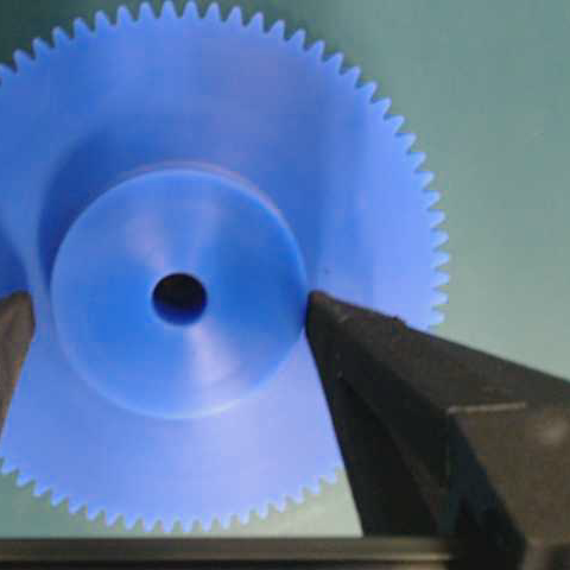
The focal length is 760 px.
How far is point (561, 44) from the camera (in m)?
0.168
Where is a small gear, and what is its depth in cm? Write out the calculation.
Position in the image: (175, 267)
Edge pixels: (19, 481), (308, 49)
Size in pixels = √((308 - 19)² + (481 - 49)²) = 520 px
Physical size ≈ 11.5 cm
Distance from the camera = focal length × physical size / size in pixels = 760 × 11.5 / 520 = 16.8 cm
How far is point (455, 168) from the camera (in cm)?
17.3
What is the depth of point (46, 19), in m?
0.162
